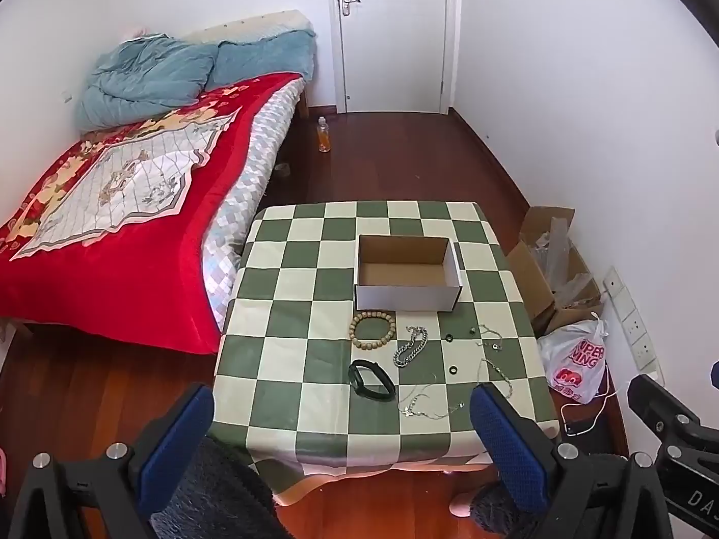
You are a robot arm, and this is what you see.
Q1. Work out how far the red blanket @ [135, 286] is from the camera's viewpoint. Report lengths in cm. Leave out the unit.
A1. 64.8

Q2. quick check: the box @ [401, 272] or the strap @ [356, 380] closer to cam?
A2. strap

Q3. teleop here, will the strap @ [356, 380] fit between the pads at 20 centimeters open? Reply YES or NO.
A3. YES

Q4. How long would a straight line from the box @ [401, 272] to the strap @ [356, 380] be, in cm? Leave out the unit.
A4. 24.0

